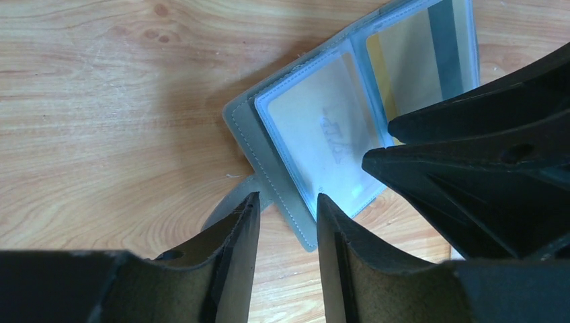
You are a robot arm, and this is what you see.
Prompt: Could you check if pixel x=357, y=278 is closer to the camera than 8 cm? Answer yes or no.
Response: Yes

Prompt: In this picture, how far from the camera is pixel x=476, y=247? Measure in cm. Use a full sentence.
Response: The range from the camera to pixel x=476, y=247 is 12.4 cm.

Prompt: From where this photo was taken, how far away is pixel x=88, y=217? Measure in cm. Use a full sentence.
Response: The z-distance from the camera to pixel x=88, y=217 is 14.3 cm.

